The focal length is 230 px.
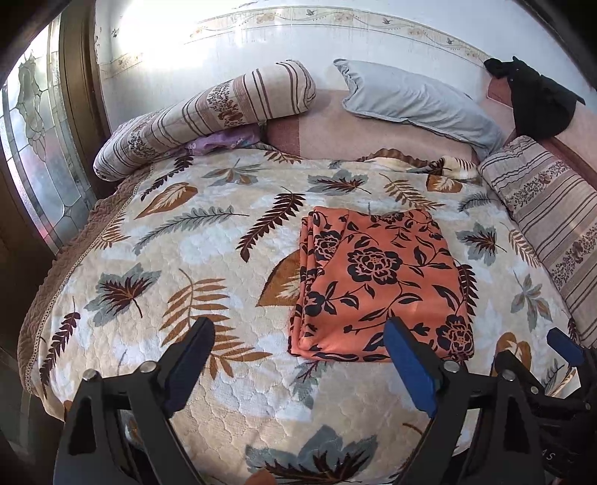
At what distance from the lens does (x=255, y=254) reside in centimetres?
36.8

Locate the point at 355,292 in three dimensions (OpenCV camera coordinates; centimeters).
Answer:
(7.0, 4.5, 27.2)

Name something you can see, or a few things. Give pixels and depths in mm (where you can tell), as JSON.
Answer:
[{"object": "black garment", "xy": [537, 97]}, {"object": "leaf-patterned bed cover", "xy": [168, 261], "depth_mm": 351}, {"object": "purple cloth", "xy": [220, 142], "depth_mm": 597}, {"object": "glass door", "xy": [41, 157]}, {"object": "striped bolster", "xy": [209, 112], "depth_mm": 494}, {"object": "striped cushion", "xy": [549, 213]}]

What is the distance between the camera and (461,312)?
247 mm

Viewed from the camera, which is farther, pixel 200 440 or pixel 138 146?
pixel 138 146

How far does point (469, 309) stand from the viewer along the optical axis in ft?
0.964

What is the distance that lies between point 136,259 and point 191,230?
0.126m

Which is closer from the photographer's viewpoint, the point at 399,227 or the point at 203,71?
the point at 399,227

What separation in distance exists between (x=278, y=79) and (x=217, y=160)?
297 mm

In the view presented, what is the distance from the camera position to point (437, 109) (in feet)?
1.687

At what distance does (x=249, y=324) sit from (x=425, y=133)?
789 mm

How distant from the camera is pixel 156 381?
6.0 cm

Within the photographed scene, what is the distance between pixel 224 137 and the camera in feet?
1.939

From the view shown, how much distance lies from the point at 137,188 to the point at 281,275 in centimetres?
54.0

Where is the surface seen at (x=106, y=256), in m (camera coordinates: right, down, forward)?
(-0.398, 0.002, 0.354)

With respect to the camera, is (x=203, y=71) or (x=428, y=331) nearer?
(x=428, y=331)

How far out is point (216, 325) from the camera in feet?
0.909

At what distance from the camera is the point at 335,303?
262mm
